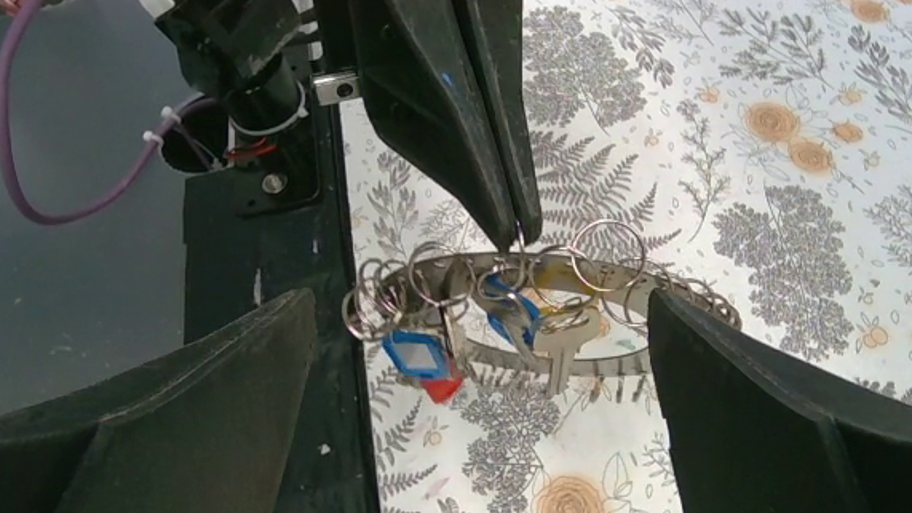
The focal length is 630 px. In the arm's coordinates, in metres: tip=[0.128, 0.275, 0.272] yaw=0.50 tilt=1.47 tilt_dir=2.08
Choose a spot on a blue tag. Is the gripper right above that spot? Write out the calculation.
Blue tag: at (492, 280)
Going straight down, the gripper lands at: (527, 503)
Error right in the image ~ 0.000 m
Error up in the image ~ 0.026 m
Image right, in the arm's axes = (cos(yaw), sin(yaw)) = (cos(0.50), sin(0.50)) = (0.878, 0.479)
Image up, in the arm's axes = (-sin(yaw), cos(yaw)) = (-0.479, 0.878)
Move = error right * image right + error up * image up = 0.000 * (0.878, 0.479) + 0.026 * (-0.479, 0.878) = (-0.012, 0.023) m
Goal = tip + move = (0.128, 0.275) + (-0.012, 0.023) = (0.116, 0.298) m
Distance to move = sqrt((-0.012)**2 + 0.023**2) = 0.026 m
Lined up (within 0.02 m)? 0.026 >= 0.02, so no
